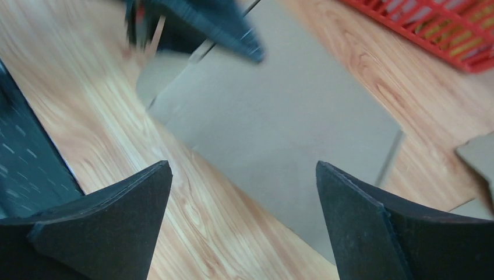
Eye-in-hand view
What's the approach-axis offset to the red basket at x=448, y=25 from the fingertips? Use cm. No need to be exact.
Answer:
21 centimetres
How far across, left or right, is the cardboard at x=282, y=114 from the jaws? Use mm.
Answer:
right by 33 millimetres
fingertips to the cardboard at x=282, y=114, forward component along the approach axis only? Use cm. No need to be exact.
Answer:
5 centimetres
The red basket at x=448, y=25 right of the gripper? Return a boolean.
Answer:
true
